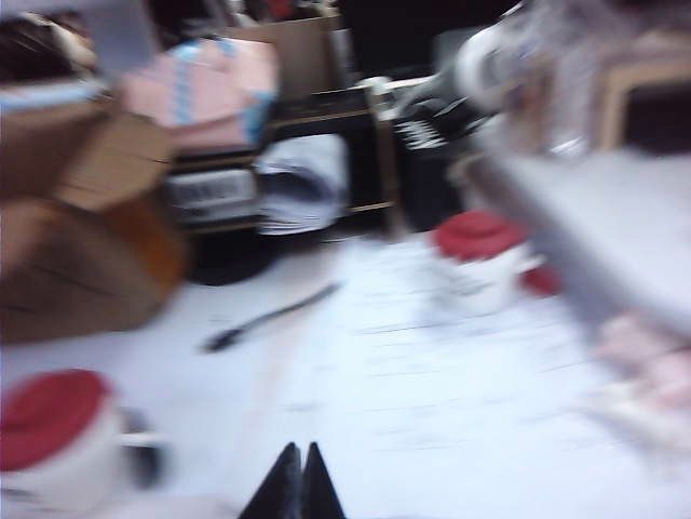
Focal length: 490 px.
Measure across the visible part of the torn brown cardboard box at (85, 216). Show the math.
Real span ≈ 18.9 cm
Endpoints: (75, 104), (96, 331)
Span in pixels = sqrt((96 - 75)^2 + (331 - 104)^2) = 228 px
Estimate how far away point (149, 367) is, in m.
0.373
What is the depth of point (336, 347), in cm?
36.4
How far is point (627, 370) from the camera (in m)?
0.309
